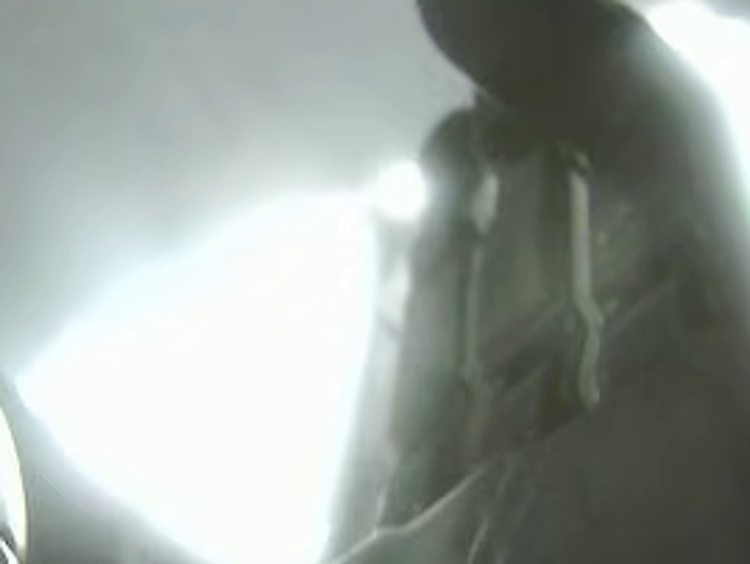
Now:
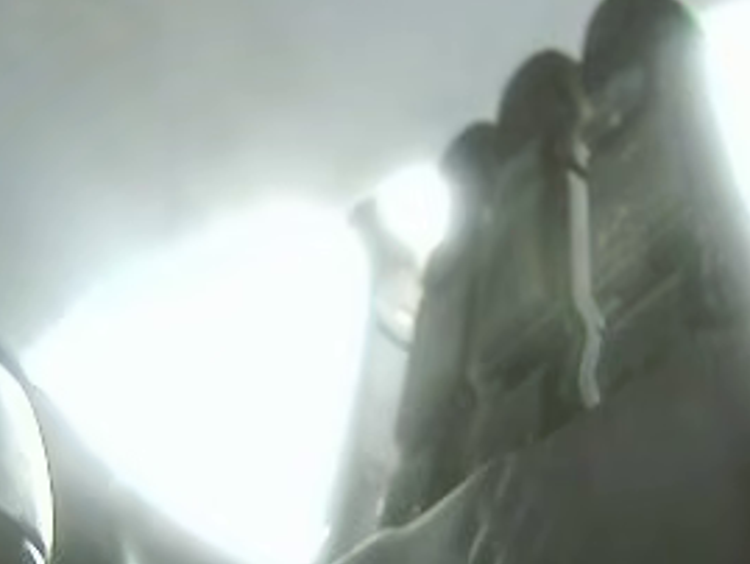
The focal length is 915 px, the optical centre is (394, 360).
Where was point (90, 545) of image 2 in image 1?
[89, 561]
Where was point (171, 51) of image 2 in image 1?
[144, 79]
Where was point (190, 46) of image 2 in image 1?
[162, 73]
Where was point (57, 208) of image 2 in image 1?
[45, 235]
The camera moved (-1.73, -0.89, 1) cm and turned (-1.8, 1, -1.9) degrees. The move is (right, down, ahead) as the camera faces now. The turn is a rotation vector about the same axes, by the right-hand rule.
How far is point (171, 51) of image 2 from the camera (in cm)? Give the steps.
Match in image 1: (144, 79)
Lens distortion: small
With the camera's turn undone = (144, 79) rotated by (1.8, -1, 1.9) degrees = (134, 37)
Disparity in x = 134 − 171 = -37 px
Pixels from centre = 134 − 394 = -260 px
Depth = (focal length × move right − pixels from centre × move ahead) ÷ disparity = (915 × (-1.73) − (-260) × 1) ÷ (-37) = (-1582.95 − (-260)) ÷ (-37) = -1322.95 ÷ (-37) = 35.8 cm
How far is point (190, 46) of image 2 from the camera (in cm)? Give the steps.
Match in image 1: (162, 73)
Lens distortion: small
With the camera's turn undone = (162, 73) rotated by (1.8, -1, 1.9) degrees = (153, 32)
Disparity in x = 153 − 190 = -37 px
Pixels from centre = 153 − 394 = -241 px
Depth = (focal length × move right − pixels from centre × move ahead) ÷ disparity = (915 × (-1.73) − (-241) × 1) ÷ (-37) = (-1582.95 − (-241)) ÷ (-37) = -1341.95 ÷ (-37) = 36.3 cm
